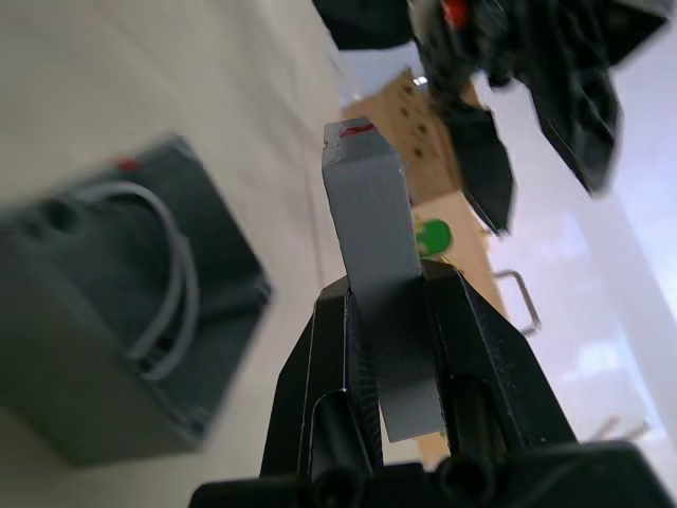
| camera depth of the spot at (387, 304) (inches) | 3.4 |
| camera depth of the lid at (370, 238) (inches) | 3.2 |
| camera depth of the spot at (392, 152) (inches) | 3.0 |
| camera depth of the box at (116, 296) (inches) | 3.8 |
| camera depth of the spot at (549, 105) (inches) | 5.4 |
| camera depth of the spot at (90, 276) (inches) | 3.6 |
